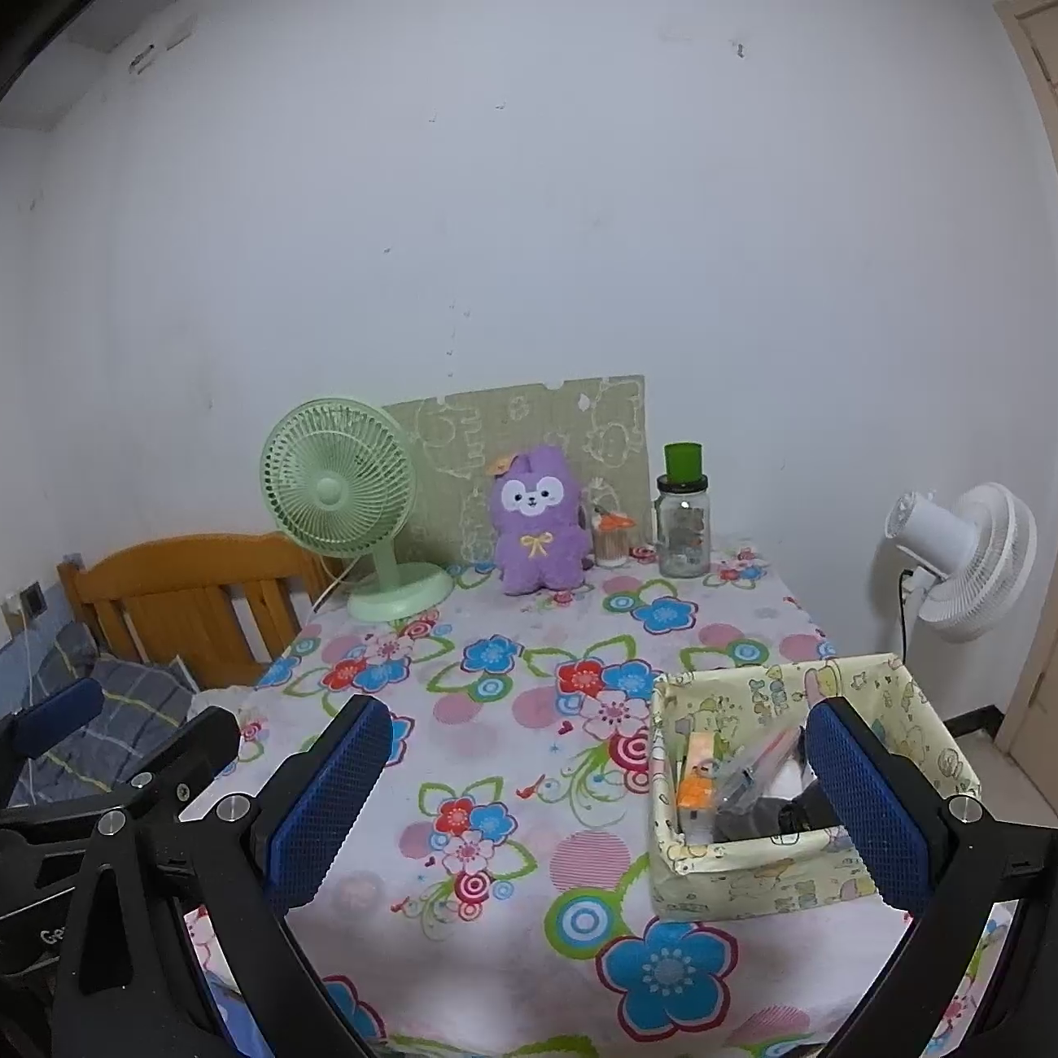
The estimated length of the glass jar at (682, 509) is 5.5in.
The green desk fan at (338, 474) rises 11.9in from the table.
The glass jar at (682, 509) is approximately 3.0in in width.
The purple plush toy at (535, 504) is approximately 5.1in in width.
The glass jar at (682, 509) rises 5.2in from the table.
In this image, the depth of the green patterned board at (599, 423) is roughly 30.4in.
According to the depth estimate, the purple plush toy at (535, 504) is 28.1in from the camera.
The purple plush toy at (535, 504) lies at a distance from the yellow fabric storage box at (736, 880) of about 22.6in.
